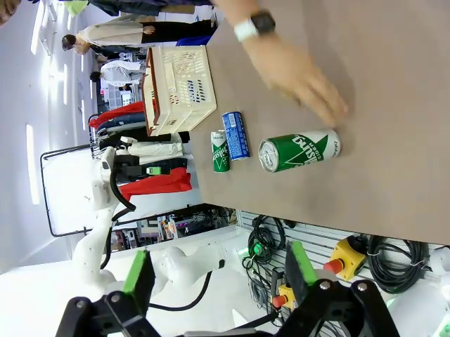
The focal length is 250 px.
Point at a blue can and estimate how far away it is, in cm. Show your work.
Pixel: (236, 138)
Opposite edges: (231, 112), (240, 159)
Size in the image = √((240 - 231)² + (159 - 112)²) = 48 px
Actual size ≈ 12.8 cm
Distance = focal length × actual size / size in the image = 250 × 12.8 / 48 = 66.7 cm
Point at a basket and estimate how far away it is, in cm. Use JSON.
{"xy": [180, 86], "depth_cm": 80.2}
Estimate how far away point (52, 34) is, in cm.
365.8
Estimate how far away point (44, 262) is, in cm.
255.6
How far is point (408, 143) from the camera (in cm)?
27.4
